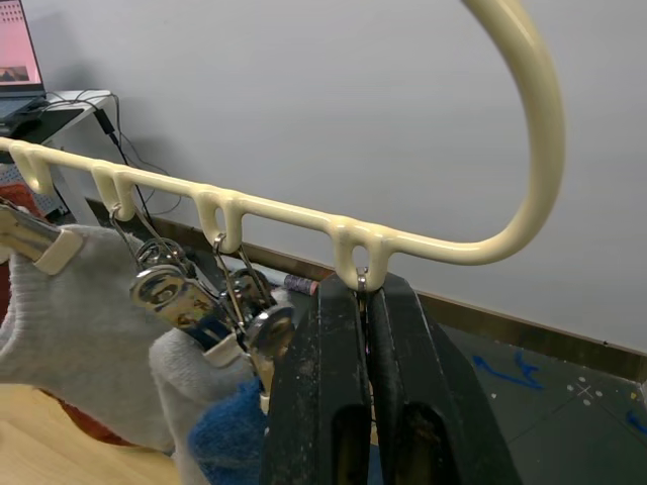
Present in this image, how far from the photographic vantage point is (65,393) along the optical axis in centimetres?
18.6

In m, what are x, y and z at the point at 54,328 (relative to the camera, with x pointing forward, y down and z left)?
(0.165, 0.038, 0.114)

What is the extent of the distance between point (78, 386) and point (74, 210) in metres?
0.965

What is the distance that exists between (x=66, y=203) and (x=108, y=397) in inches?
37.39

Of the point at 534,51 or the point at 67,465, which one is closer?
the point at 534,51

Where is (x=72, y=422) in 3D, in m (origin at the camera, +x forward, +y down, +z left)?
(0.316, 0.148, 0.205)

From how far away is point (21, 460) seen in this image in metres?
0.296

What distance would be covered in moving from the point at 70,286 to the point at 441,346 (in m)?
0.163

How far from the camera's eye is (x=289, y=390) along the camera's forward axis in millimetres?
62

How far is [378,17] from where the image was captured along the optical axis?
710 millimetres

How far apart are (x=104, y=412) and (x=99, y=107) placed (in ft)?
3.050

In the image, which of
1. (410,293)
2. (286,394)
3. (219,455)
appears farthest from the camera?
(219,455)

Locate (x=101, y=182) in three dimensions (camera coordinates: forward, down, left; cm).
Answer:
(10.9, -1.6, 6.2)

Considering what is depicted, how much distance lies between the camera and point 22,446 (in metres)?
0.304

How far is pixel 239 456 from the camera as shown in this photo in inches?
4.61

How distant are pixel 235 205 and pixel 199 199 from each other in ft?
0.037

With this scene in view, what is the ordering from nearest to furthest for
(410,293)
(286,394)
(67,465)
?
1. (286,394)
2. (410,293)
3. (67,465)

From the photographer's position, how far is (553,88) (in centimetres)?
6.5

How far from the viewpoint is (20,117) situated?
34.77 inches

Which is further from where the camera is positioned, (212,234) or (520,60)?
(212,234)

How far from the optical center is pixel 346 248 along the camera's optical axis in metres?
0.085

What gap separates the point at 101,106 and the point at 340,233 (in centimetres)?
107.0

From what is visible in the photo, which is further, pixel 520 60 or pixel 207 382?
pixel 207 382
